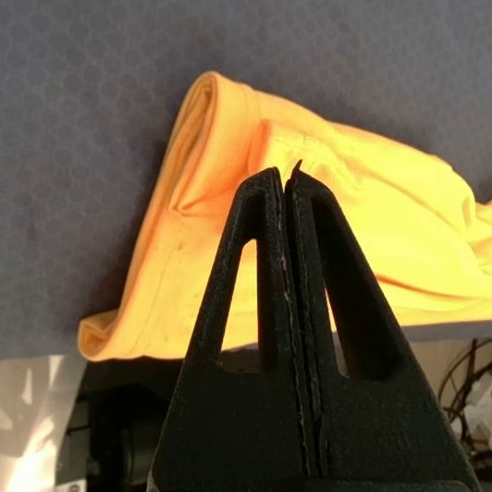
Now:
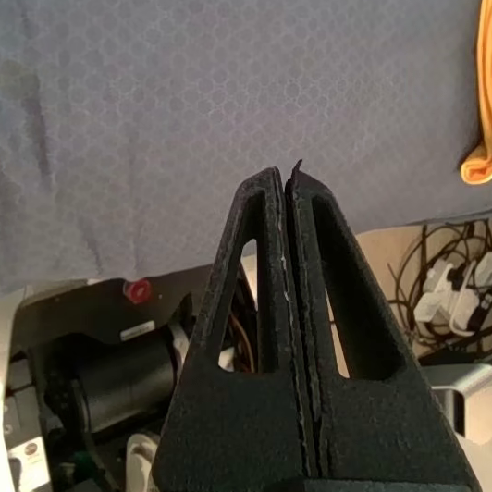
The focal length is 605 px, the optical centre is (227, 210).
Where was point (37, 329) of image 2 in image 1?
[105, 376]
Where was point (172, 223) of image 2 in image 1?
hidden
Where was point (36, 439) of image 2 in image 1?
[80, 481]
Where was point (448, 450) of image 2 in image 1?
on the gripper
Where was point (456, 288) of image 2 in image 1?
out of view
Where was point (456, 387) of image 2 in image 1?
out of view
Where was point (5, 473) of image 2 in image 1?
out of view
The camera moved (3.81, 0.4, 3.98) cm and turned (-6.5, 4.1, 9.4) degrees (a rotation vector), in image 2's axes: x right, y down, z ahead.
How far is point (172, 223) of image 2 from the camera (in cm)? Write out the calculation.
In image 1: hidden, so can't triangulate
Depth by eye ~ 28.0 cm
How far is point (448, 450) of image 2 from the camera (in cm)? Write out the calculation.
In image 1: it moves with the camera, so can't triangulate
Depth by eye ~ 7.4 cm
